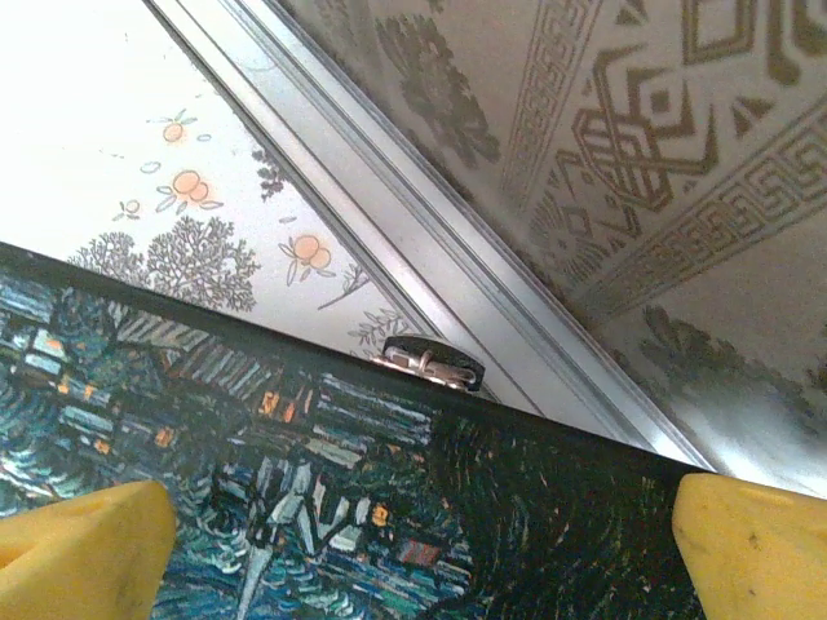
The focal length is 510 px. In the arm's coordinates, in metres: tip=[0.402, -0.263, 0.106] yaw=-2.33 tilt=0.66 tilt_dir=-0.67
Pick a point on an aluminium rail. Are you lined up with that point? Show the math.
Aluminium rail: pixel (427, 247)
Where the gripper would land if lowered vertically: (425, 497)
Gap right in the picture ≈ -0.003 m
Gap up in the picture ≈ 0.081 m
Picture right, in the arm's axes = (cos(yaw), sin(yaw)) = (cos(-2.33), sin(-2.33)) = (-0.688, -0.725)
Picture up, in the arm's axes = (-sin(yaw), cos(yaw)) = (0.725, -0.688)
Move = gap right × picture right + gap up × picture up = -0.003 × (-0.688, -0.725) + 0.081 × (0.725, -0.688) = (0.061, -0.054) m
Goal = tip + move = (0.402, -0.263) + (0.061, -0.054) = (0.463, -0.317) m
Distance to move = √(0.061² + (-0.054)²) = 0.081 m
Lined up (within 0.02 m)? 0.081 ≥ 0.02, so no
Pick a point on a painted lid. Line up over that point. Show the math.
Painted lid: pixel (324, 479)
Where the gripper would land if lowered vertically: (425, 497)
Gap right in the picture ≈ -0.019 m
Gap up in the picture ≈ 0.004 m
Picture right, in the arm's axes = (cos(yaw), sin(yaw)) = (cos(-2.33), sin(-2.33)) = (-0.688, -0.725)
Picture up, in the arm's axes = (-sin(yaw), cos(yaw)) = (0.725, -0.688)
Move = gap right × picture right + gap up × picture up = -0.019 × (-0.688, -0.725) + 0.004 × (0.725, -0.688) = (0.016, 0.011) m
Goal = tip + move = (0.402, -0.263) + (0.016, 0.011) = (0.418, -0.252) m
Distance to move = √(0.016² + 0.011²) = 0.019 m
Lined up already (within 0.02 m)? 0.019 < 0.02, so yes
